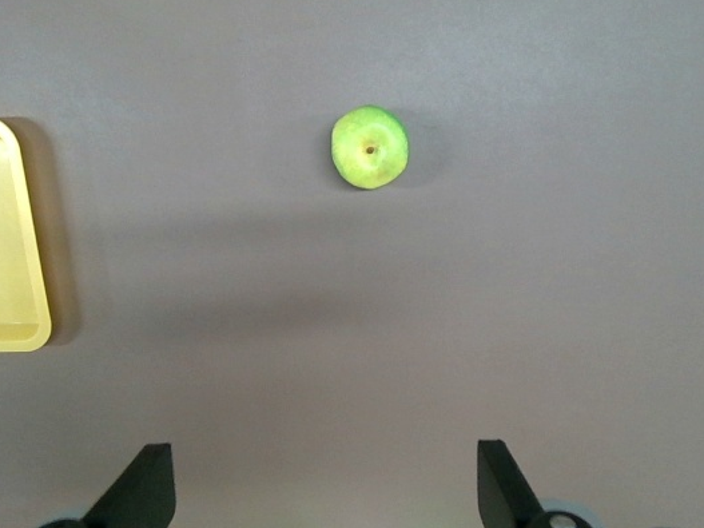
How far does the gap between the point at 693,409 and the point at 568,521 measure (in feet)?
2.034

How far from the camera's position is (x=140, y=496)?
127 millimetres

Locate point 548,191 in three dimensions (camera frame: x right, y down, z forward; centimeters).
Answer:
(20.8, -7.7, 54.5)

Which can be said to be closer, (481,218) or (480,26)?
(480,26)

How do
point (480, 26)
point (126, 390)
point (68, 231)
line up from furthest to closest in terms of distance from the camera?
point (126, 390) → point (68, 231) → point (480, 26)

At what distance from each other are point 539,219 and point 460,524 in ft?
1.303

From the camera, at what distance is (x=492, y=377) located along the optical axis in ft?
1.970

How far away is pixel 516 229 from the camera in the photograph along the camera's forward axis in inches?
21.91

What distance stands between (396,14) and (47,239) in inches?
18.06

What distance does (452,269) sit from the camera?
1.877 feet

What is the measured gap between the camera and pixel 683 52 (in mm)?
502

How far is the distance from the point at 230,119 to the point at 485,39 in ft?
0.899

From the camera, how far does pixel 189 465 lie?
25.83 inches

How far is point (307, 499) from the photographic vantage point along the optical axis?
658 mm

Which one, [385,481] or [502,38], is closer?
[502,38]

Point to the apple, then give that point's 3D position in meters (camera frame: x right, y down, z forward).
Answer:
[370,147], at (0.017, -0.109, 0.483)

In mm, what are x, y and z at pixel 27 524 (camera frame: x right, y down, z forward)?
(-436, 350, 695)

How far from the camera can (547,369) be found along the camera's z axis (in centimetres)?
59.4
